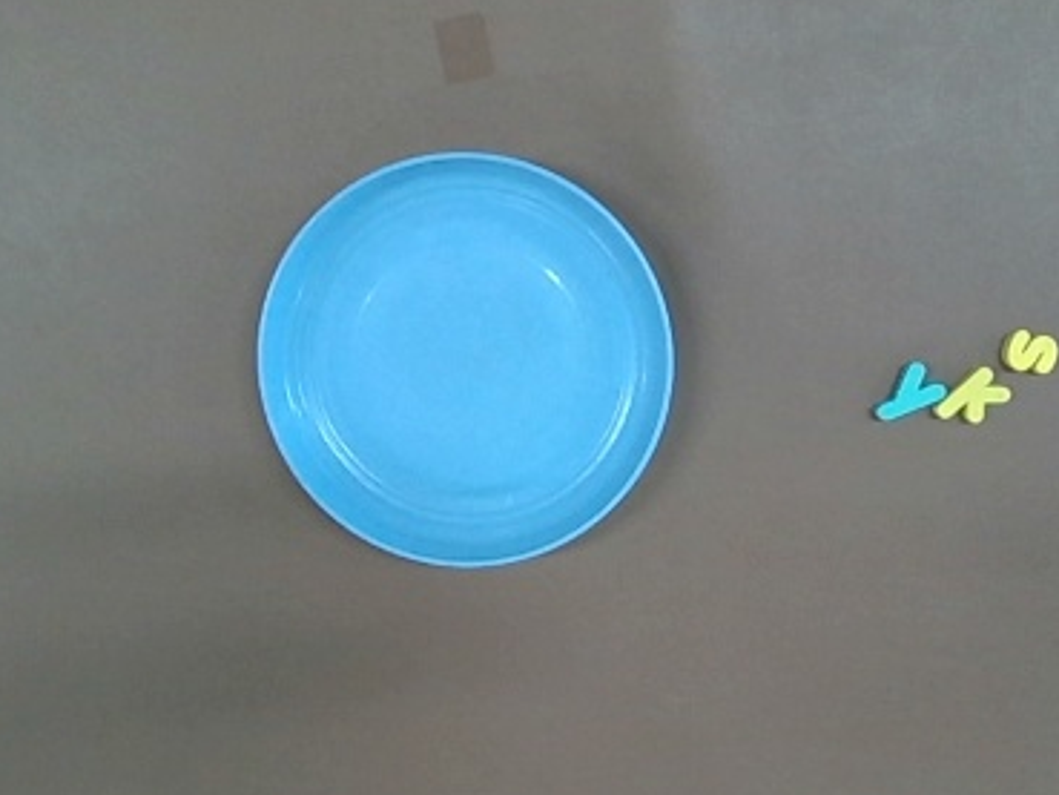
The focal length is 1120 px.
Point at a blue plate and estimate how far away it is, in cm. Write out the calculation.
Location: (466, 334)
Endpoints: (318, 212), (612, 506)
Size in pixels = √((612 − 318)² + (506 − 212)²) = 416 px
Actual size ≈ 19.7 cm
Distance from the camera = focal length × actual size ÷ size in pixels = 1120 × 19.7 ÷ 416 = 53.0 cm
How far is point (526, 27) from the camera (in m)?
0.523
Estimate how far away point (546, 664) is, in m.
0.576
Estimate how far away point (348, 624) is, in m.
0.573
